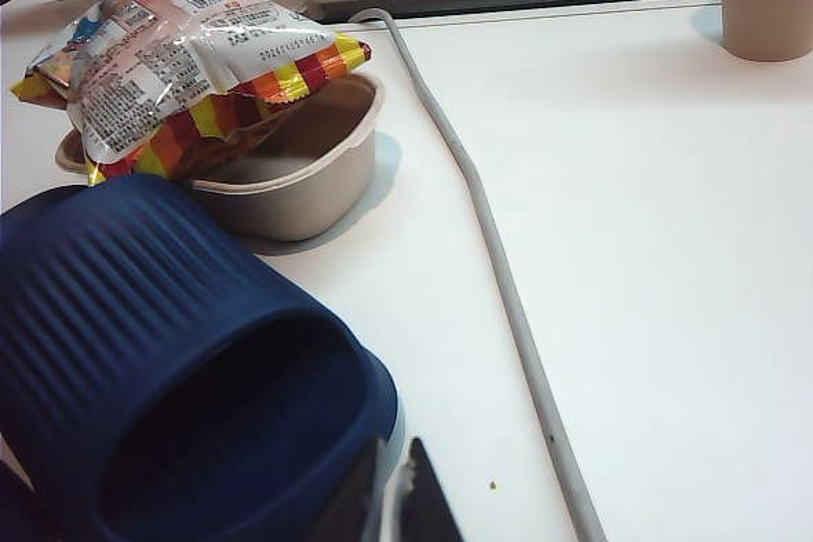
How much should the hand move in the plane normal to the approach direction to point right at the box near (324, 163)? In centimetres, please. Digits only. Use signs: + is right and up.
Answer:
(-5.3, -5.2)
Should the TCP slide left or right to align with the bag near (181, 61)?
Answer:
left
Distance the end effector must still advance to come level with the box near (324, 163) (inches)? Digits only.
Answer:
7.7
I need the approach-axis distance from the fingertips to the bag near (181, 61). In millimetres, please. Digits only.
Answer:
205
